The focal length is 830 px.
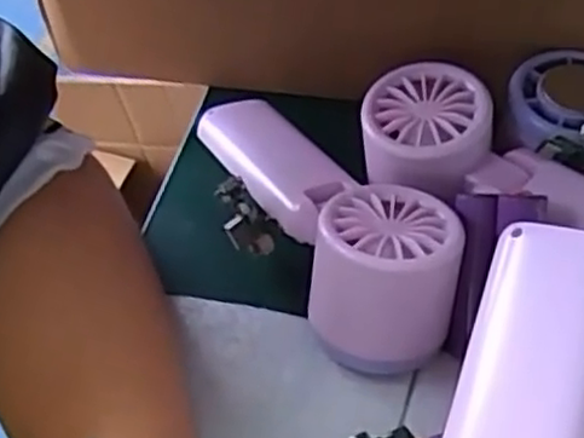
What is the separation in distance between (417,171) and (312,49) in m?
0.099

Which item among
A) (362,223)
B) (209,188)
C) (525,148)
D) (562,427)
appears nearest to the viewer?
(562,427)

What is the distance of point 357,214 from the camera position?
1.040ft

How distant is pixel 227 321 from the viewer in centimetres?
34.6

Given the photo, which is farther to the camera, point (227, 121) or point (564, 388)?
point (227, 121)

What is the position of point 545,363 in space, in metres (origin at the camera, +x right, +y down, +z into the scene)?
(0.077, 0.044, 0.252)

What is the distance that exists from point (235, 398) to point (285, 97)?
180 millimetres

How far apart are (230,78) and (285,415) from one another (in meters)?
0.194

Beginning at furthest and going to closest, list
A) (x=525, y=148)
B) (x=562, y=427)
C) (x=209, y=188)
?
(x=209, y=188), (x=525, y=148), (x=562, y=427)

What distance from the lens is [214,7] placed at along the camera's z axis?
39.9 centimetres

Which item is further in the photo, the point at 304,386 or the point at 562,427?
the point at 304,386

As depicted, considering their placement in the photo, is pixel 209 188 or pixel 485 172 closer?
pixel 485 172

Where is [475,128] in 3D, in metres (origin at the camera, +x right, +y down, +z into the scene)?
(0.076, -0.037, 0.345)

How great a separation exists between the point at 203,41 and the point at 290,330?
0.537ft

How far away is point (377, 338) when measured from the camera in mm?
324

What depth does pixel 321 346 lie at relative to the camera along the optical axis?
33.1cm

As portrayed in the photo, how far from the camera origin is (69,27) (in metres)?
0.434

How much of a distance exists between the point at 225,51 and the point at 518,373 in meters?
0.238

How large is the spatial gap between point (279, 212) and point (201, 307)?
0.053m

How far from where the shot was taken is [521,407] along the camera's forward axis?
25.1 centimetres

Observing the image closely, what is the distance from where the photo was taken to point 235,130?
0.406 metres

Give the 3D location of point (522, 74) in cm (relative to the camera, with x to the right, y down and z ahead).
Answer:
(10.2, -6.4, 36.9)

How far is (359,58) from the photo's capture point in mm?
404
